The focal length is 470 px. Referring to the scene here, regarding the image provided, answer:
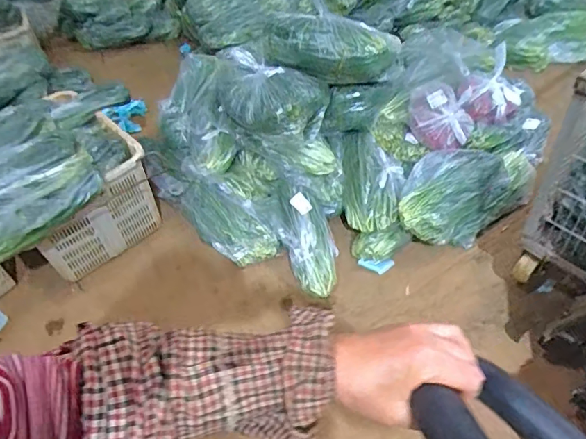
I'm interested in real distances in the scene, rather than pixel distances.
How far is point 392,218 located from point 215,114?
93.7cm

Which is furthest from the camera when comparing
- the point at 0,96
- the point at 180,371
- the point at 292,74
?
the point at 0,96

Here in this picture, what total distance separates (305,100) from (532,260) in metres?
0.919

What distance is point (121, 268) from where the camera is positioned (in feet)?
6.041

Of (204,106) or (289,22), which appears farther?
(204,106)

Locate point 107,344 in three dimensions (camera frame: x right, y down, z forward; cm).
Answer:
(-12.2, 8.2, 30.7)

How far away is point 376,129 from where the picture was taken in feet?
5.977

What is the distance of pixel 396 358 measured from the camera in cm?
32.1

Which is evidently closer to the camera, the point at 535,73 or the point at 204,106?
the point at 204,106

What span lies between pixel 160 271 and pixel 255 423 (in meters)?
1.607

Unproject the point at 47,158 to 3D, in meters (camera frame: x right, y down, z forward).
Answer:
(-0.787, -0.195, 1.501)

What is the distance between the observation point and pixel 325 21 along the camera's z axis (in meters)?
1.801

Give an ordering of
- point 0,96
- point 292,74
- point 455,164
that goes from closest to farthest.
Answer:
point 455,164
point 292,74
point 0,96

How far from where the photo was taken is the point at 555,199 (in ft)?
4.019

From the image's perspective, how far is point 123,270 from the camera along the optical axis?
1839 millimetres

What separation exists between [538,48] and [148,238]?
2.144 metres

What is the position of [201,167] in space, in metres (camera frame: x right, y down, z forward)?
(-0.378, -0.217, 1.938)

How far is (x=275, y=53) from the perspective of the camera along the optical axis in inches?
75.72

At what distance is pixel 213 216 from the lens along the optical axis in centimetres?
177.9

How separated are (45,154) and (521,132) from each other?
1738 mm

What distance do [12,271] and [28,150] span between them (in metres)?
0.486

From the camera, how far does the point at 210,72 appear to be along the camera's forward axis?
2.348 m

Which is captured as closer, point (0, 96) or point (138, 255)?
point (138, 255)
